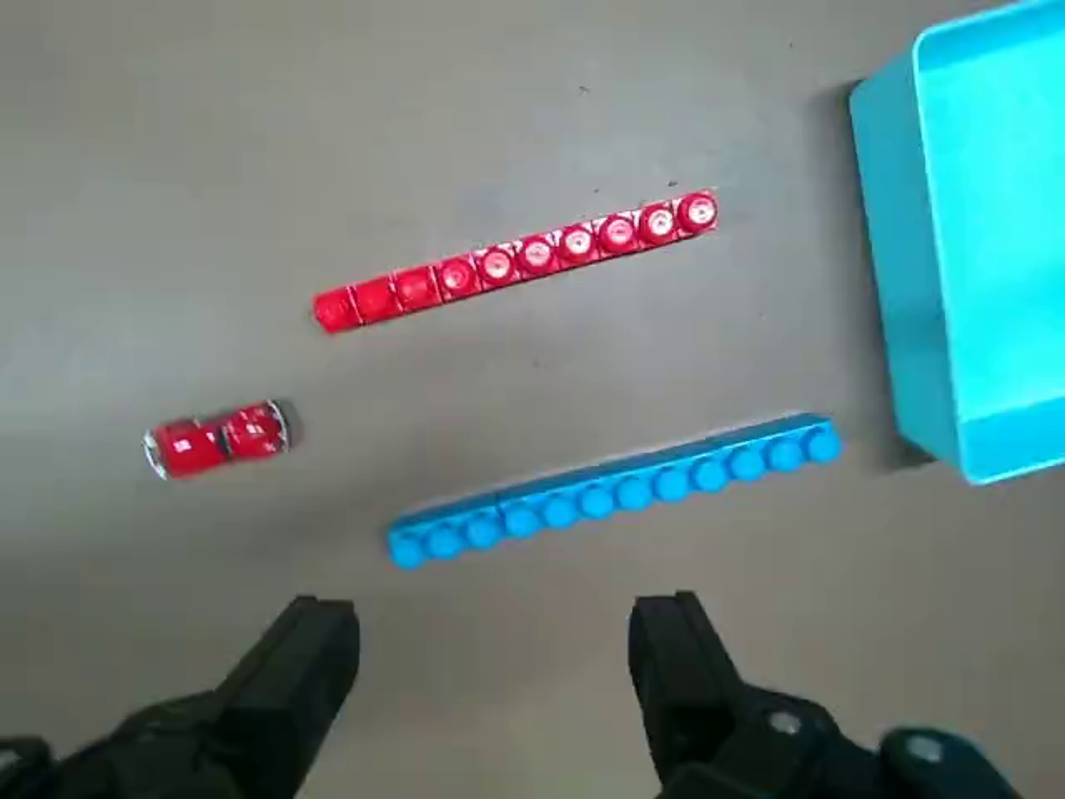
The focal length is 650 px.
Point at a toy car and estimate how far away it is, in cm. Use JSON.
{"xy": [183, 448], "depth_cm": 50.3}
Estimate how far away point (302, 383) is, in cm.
54.1
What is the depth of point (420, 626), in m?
0.589
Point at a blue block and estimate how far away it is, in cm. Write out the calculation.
Location: (668, 475)
Edges: (390, 545), (835, 433)
Size in pixels = √((835 − 390)² + (545 − 433)²) = 459 px
Real size ≈ 37.1 cm
Distance from the camera = focal length × real size / size in pixels = 650 × 37.1 / 459 = 52.5 cm
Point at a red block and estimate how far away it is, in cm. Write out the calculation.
Location: (375, 295)
Edges: (370, 280), (383, 320)
Size in pixels = √((383 − 370)² + (320 − 280)²) = 42 px
Real size ≈ 3.1 cm
Distance from the camera = focal length × real size / size in pixels = 650 × 3.1 / 42 = 48.0 cm
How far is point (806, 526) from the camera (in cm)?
58.5
